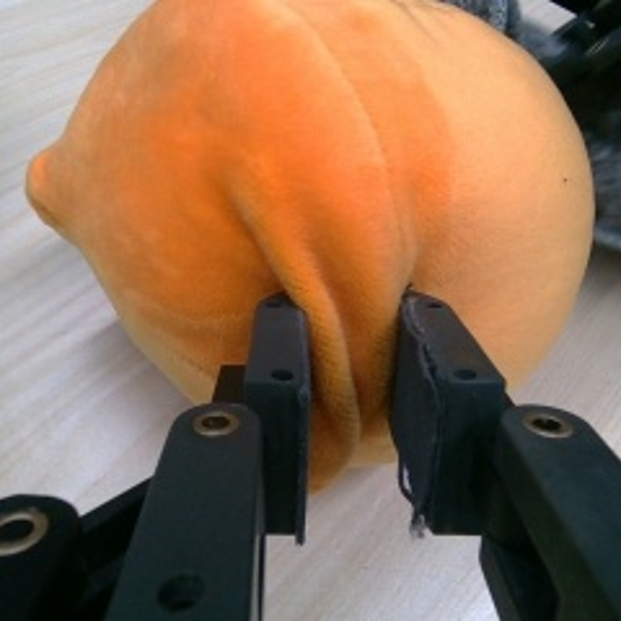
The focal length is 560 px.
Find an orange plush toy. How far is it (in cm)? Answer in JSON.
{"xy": [322, 195], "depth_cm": 8.4}
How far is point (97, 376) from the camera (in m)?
0.18
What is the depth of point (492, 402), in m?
0.07
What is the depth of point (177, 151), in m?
0.09
